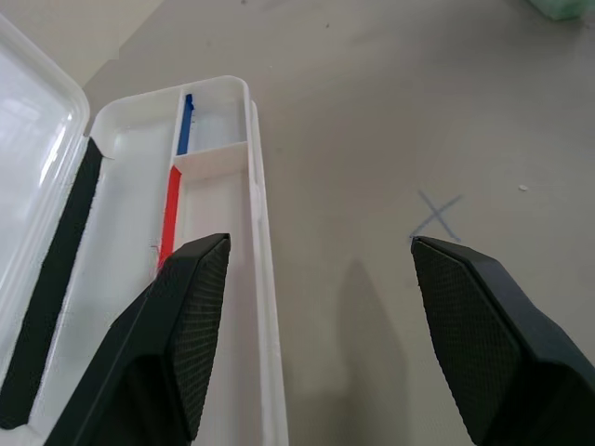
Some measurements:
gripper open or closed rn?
open
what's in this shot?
A black two-finger gripper is over a grey-beige surface, with a white divided tray on the left that has red, blue and black strips in it.
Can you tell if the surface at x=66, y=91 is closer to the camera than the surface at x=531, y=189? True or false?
false
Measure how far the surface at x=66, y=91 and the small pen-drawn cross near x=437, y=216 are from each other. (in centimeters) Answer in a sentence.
The vector from the surface at x=66, y=91 to the small pen-drawn cross near x=437, y=216 has a length of 19.3 centimeters.
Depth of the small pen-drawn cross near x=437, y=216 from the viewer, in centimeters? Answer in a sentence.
The small pen-drawn cross near x=437, y=216 appears at a camera distance of 14.7 centimeters.
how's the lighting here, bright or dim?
fairly dim, soft shadows
